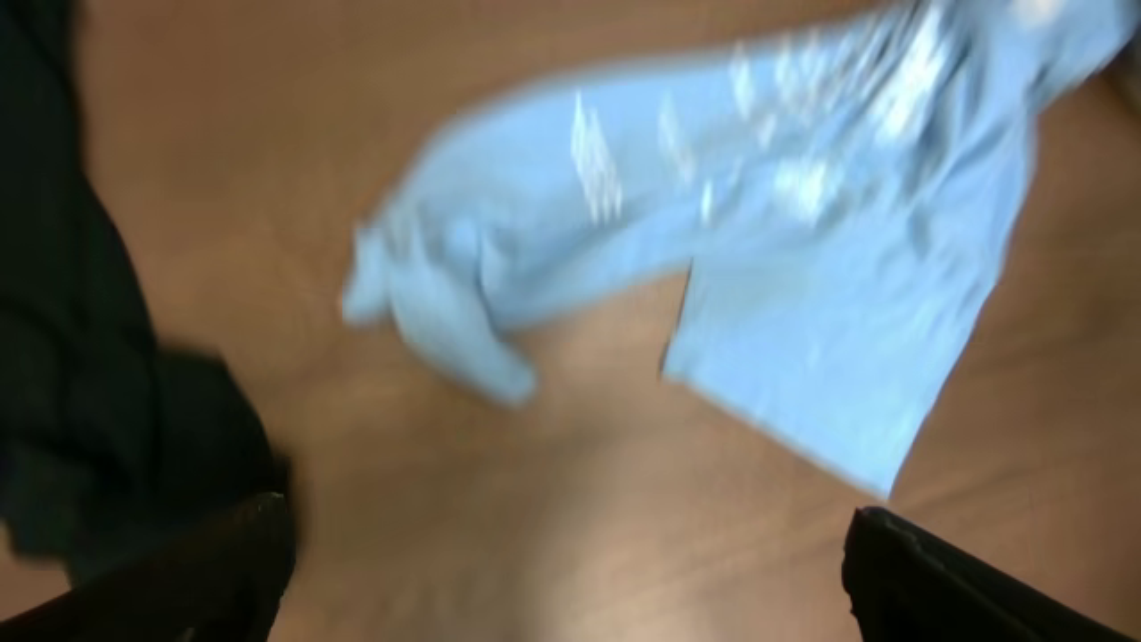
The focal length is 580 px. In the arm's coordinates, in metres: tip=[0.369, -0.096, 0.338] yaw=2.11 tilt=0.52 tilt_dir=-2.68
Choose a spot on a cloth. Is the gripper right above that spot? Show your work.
Cloth: pixel (132, 436)
Going straight down, the gripper lands at: (549, 397)
Offset right in the picture ≈ -0.285 m
Offset up in the picture ≈ -0.029 m
Picture right, in the arm's axes = (cos(yaw), sin(yaw)) = (cos(2.11), sin(2.11)) = (-0.513, 0.858)
Picture up, in the arm's axes = (-sin(yaw), cos(yaw)) = (-0.858, -0.513)
Move = offset right × picture right + offset up × picture up = -0.285 × (-0.513, 0.858) + (-0.029) × (-0.858, -0.513) = (0.171, -0.230) m
Goal = tip + move = (0.369, -0.096) + (0.171, -0.230) = (0.540, -0.326) m
Distance to move = √(0.171² + (-0.230)²) = 0.287 m
Lined up (within 0.02 m)? 0.287 ≥ 0.02, so no
